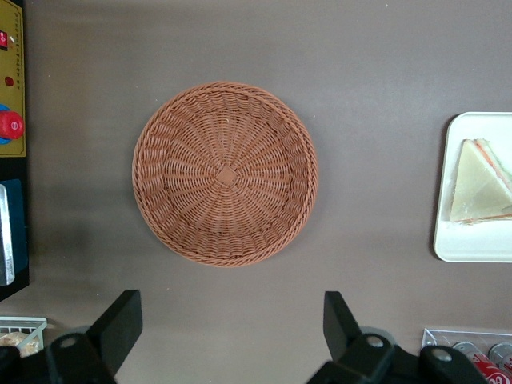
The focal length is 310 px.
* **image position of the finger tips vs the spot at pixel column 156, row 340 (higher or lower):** higher
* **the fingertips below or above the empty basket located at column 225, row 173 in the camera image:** below
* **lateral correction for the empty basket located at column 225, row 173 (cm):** left by 4.2
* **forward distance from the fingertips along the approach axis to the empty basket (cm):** 37.8
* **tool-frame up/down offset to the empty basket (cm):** up by 3.0
